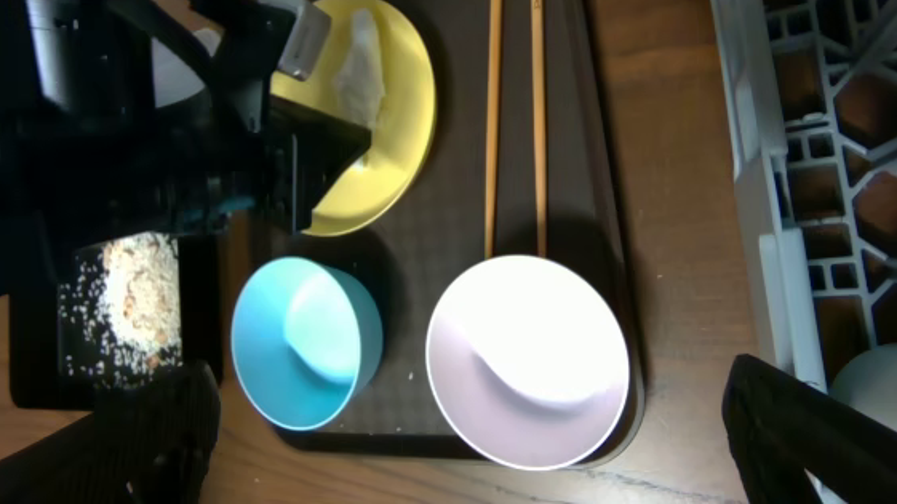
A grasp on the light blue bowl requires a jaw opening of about 12.0 centimeters.
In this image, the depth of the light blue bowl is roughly 41.5 centimeters.
